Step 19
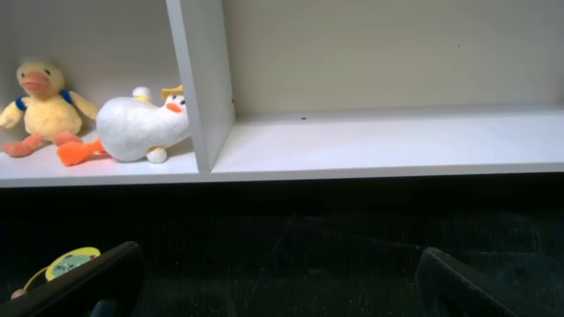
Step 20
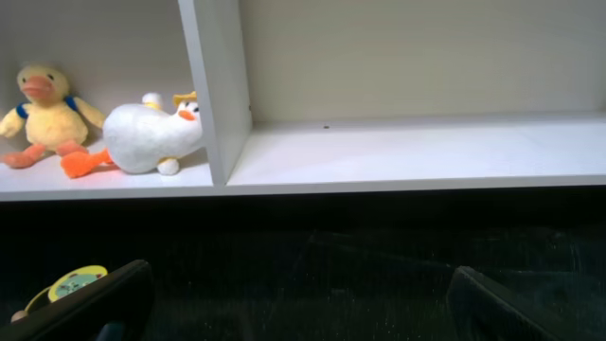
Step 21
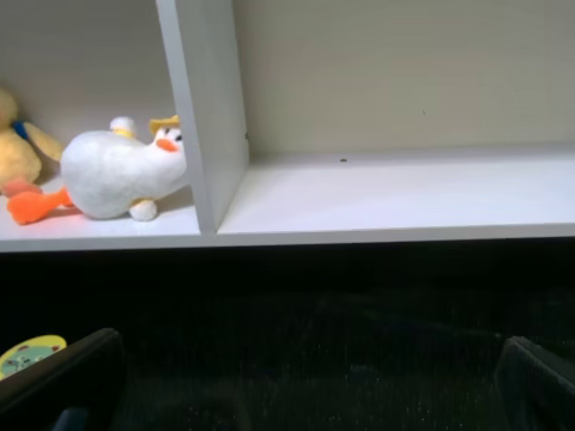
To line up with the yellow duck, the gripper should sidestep left.
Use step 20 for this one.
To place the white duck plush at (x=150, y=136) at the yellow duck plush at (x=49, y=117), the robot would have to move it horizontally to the left in the image.
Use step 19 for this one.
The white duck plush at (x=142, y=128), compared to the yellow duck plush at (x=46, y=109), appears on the right side in the image.
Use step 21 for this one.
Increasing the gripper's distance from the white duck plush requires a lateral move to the right.
